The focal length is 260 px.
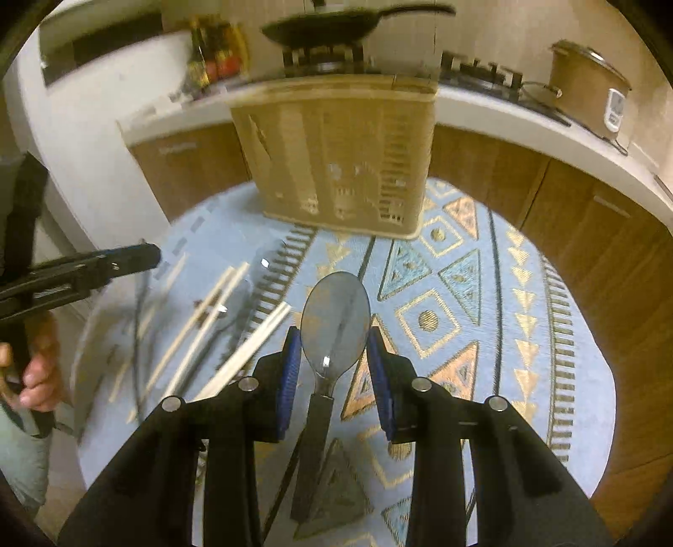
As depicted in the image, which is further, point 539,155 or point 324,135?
point 539,155

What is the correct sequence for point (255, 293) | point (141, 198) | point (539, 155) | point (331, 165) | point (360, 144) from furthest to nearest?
point (141, 198) → point (539, 155) → point (255, 293) → point (331, 165) → point (360, 144)

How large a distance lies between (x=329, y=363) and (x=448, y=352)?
0.357 feet

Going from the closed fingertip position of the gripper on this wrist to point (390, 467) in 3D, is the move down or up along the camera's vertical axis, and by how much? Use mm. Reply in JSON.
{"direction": "down", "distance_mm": 92}

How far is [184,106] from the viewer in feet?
1.320

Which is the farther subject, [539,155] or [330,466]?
[539,155]

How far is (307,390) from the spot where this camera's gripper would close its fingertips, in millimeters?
69

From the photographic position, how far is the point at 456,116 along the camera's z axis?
0.989ft

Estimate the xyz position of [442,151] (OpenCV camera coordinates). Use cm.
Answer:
(17.7, -20.2, 36.9)

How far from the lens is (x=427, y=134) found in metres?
0.164

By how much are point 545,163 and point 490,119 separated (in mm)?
140

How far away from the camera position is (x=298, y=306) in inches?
8.60

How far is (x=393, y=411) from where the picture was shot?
6.9cm

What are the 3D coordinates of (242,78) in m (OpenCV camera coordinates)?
(-0.295, -0.622, 0.614)

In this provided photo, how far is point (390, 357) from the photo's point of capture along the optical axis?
9.5cm

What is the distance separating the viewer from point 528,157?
1.034ft

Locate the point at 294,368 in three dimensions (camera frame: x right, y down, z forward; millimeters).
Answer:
(-16, 39, 100)

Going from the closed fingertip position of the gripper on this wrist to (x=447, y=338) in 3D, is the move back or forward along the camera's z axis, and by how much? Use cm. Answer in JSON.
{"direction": "forward", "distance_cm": 5.7}

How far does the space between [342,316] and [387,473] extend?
11.5 centimetres

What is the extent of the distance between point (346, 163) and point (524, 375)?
0.230 metres

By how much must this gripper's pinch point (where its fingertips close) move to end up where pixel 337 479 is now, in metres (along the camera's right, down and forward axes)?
(0.001, 0.100, 0.002)

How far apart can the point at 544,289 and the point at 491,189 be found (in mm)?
270

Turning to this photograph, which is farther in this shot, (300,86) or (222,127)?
(222,127)

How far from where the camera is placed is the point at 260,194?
277mm

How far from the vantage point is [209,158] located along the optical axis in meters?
0.496

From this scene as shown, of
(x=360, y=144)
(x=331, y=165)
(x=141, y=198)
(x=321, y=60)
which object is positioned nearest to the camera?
(x=360, y=144)

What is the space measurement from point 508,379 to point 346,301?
148 millimetres
